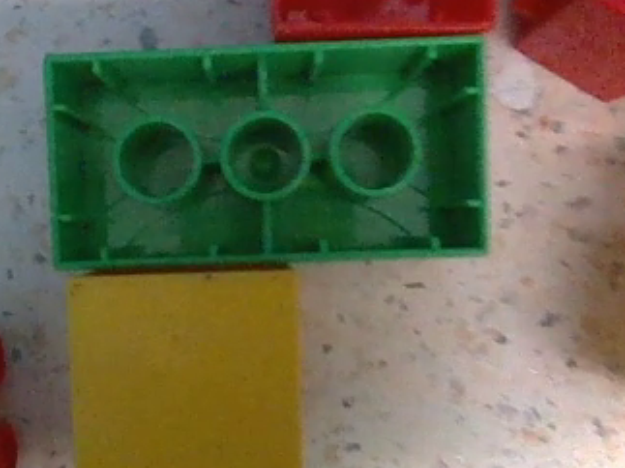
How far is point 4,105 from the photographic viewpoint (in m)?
0.13

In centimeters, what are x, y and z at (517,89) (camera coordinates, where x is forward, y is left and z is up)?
(13.4, -3.4, 2.4)

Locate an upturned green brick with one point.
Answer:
(266, 176)

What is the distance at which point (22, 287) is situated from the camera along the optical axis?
129 millimetres

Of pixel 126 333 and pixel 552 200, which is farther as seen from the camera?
pixel 552 200

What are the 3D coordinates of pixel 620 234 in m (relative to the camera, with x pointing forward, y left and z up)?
(0.136, -0.052, 0.000)

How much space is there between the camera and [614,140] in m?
0.14

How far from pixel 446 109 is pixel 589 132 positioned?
0.093 feet

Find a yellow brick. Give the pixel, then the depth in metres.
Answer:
(186, 414), 0.099 metres

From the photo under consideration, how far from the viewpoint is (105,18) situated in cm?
13.0

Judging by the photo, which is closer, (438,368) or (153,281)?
(153,281)

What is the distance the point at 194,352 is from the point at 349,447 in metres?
0.05

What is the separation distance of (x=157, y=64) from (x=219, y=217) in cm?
2.9

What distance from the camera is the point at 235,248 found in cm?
12.9

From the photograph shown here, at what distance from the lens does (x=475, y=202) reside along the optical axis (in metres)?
0.11

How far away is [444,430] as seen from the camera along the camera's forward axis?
134 millimetres

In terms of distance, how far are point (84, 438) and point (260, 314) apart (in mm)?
29

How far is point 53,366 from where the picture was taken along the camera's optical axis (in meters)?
0.13
